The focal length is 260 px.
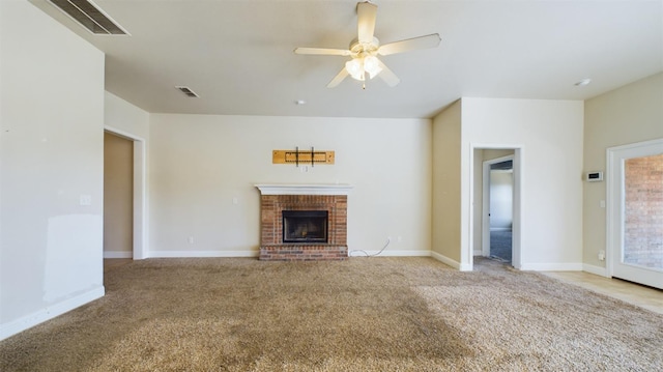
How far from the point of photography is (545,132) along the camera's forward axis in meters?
4.18

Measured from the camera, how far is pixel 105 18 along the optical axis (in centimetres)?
227

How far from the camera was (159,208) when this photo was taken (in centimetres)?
486

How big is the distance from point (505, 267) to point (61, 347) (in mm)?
5278

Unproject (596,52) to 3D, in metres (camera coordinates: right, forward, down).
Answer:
(2.76, 2.76, -1.39)

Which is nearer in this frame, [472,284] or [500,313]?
[500,313]

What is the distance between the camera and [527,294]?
308 centimetres

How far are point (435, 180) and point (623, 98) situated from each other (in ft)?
8.77

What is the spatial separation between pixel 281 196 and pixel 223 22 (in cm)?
301

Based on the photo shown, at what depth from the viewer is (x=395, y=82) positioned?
2.67 meters

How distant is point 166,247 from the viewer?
483cm

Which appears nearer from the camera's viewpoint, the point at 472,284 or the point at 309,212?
the point at 472,284

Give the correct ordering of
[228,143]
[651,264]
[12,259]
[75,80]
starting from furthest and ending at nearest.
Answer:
[228,143] → [651,264] → [75,80] → [12,259]

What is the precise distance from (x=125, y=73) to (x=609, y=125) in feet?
21.6

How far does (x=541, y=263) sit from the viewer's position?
4.15m

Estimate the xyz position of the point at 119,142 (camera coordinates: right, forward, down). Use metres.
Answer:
(-3.84, 4.79, -0.79)

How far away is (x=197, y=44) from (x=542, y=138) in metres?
4.96

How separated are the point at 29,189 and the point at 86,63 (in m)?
1.36

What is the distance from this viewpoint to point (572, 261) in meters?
4.15

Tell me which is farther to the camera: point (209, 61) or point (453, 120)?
point (453, 120)

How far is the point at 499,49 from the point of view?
2713mm

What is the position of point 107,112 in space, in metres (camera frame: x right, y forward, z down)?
(-3.25, 3.84, -1.07)

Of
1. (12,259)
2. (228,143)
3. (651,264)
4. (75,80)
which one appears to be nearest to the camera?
(12,259)
